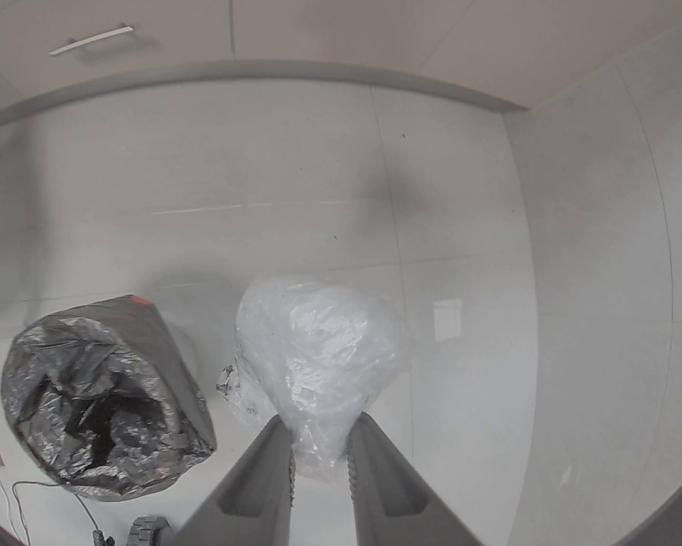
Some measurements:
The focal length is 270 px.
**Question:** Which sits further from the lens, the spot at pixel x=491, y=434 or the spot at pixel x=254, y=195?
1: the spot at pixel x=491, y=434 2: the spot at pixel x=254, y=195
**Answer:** 1

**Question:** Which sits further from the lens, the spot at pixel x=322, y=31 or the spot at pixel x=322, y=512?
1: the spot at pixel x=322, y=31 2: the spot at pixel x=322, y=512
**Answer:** 2

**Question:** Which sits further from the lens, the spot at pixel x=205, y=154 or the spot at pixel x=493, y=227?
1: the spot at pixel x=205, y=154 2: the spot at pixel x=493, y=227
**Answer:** 2

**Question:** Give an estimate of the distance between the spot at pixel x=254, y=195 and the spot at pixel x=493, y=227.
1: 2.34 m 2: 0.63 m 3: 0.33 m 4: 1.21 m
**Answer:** 2

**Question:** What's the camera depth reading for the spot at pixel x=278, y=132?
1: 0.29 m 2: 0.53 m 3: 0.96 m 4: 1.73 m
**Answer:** 2

